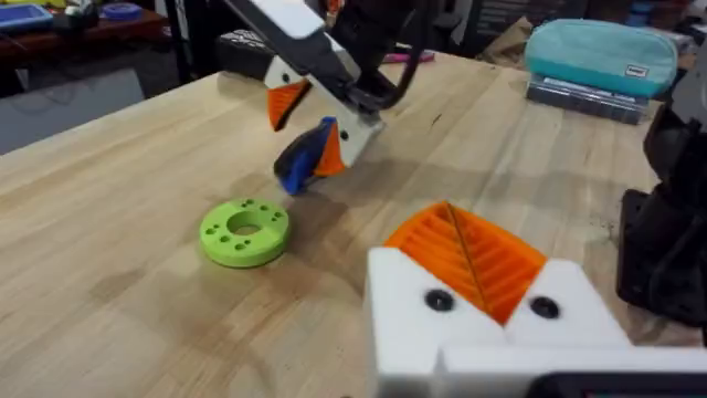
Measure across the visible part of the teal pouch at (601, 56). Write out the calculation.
Real size ≈ 11.3 cm
Opposite edges: (595, 87), (608, 22)
Size in pixels = √((608 - 595)² + (87 - 22)²) = 66 px
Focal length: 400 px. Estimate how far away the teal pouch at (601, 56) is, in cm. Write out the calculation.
Distance = focal length · real size / size in pixels = 400 · 11.3 / 66 = 68.5 cm
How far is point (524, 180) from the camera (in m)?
0.53
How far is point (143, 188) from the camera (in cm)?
47.4
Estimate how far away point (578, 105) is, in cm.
70.8
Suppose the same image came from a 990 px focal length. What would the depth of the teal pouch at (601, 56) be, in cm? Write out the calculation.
Distance = focal length · real size / size in pixels = 990 · 11.3 / 66 = 169.5 cm
